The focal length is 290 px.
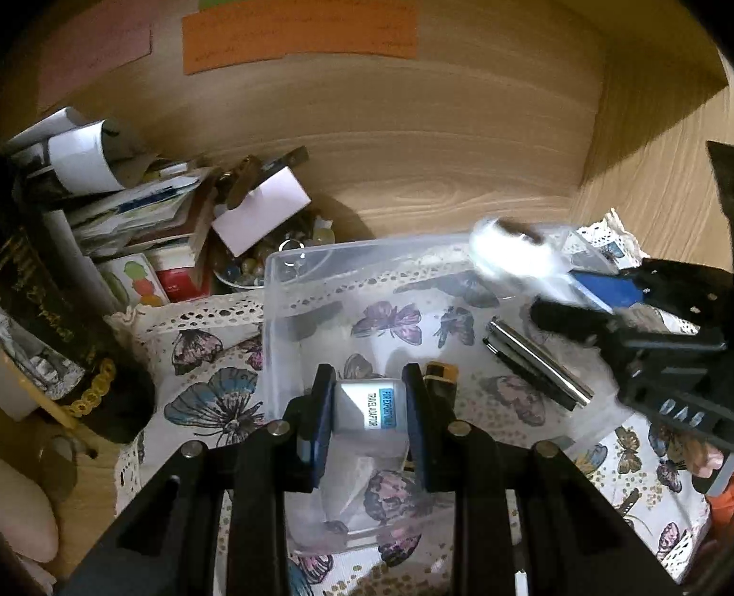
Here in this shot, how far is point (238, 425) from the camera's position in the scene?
0.157 m

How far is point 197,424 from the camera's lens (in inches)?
6.02

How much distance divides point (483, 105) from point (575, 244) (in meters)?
0.179

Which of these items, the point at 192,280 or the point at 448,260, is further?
the point at 448,260

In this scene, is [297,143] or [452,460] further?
[297,143]

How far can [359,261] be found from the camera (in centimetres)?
20.3

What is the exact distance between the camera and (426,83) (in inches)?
8.84

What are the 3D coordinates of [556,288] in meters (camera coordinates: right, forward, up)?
(0.099, 0.130, 0.005)

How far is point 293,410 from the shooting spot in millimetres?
89

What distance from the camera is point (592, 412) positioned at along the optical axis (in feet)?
0.532

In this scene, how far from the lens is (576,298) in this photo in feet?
0.416

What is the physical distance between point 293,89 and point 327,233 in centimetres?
13.6

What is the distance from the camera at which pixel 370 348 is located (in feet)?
0.698

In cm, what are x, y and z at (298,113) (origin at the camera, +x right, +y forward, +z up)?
(-6.1, 21.7, 16.4)

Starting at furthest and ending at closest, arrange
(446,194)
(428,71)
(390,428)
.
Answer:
(446,194) → (428,71) → (390,428)

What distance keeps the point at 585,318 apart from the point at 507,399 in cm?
9.3

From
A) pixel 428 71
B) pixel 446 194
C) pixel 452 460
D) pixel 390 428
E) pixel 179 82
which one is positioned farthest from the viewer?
pixel 446 194

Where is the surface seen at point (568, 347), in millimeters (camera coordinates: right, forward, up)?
(176, 209, -43)

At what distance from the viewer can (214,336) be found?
0.193 metres

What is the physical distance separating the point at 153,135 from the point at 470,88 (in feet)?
1.029

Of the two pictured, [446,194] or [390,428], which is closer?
[390,428]

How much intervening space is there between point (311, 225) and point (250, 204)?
60mm

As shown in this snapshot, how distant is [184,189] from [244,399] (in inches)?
5.41
